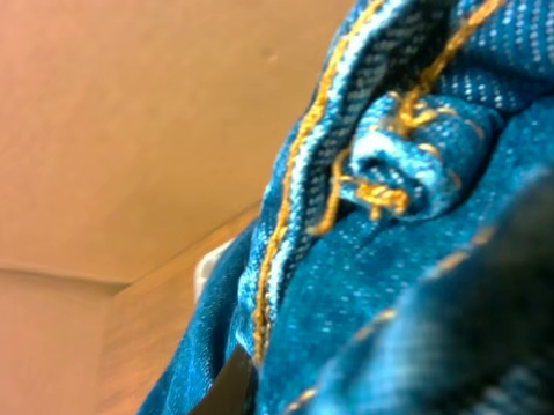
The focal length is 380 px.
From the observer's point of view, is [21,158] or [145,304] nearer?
[21,158]

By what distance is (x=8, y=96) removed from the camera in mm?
503

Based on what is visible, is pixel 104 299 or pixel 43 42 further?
pixel 104 299

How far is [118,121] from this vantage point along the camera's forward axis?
1.799 ft

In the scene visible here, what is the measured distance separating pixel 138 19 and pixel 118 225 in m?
0.451

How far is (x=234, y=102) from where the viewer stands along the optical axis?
21.07 inches

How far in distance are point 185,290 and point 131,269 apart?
19.8cm

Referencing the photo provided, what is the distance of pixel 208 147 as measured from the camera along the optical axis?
0.605 m

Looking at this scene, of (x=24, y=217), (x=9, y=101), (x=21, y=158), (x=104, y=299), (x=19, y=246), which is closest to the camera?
(x=9, y=101)

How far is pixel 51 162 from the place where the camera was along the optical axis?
23.81 inches

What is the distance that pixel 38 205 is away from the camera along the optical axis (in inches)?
27.23

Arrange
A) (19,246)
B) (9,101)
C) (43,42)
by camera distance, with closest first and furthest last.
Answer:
(43,42), (9,101), (19,246)

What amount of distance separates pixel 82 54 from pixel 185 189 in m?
0.280

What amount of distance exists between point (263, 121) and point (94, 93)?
0.226 m

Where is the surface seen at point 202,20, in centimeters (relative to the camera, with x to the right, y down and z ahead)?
(-8.3, -21.4, 43.5)

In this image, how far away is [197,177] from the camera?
2.188 feet

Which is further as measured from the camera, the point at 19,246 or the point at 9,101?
the point at 19,246

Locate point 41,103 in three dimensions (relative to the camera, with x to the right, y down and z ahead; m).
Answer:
(-0.305, -0.136, 0.514)

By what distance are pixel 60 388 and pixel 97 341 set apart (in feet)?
0.423

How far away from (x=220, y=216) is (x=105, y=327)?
1.725 feet

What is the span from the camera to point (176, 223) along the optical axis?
0.785 metres

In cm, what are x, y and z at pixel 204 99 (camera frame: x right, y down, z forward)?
(-9.9, -14.9, 52.8)

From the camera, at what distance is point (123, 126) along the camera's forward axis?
1.829ft
